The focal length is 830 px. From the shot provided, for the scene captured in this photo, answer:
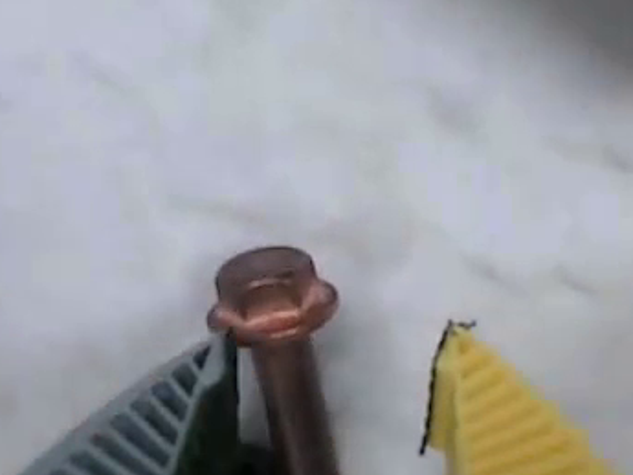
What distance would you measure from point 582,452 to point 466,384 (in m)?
0.019

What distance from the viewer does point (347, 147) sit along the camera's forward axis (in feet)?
0.413

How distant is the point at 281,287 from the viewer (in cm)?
11.3

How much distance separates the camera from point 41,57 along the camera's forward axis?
0.125m

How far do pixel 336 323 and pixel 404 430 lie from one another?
2.2 centimetres

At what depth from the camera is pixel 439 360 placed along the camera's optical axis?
121mm

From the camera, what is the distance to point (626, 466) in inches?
5.43

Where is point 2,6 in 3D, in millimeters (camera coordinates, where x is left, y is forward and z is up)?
(47, 123, 35)

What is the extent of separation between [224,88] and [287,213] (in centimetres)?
2.2

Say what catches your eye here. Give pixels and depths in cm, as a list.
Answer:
- loose copper flange bolt (299,444): 12.2 cm

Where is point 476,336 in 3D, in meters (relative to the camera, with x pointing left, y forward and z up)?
(-0.026, 0.133, -0.016)

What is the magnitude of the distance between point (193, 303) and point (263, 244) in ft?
0.051

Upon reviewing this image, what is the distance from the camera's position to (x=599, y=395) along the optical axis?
135 mm

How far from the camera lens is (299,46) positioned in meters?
0.122

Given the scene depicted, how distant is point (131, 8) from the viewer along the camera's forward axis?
122 millimetres
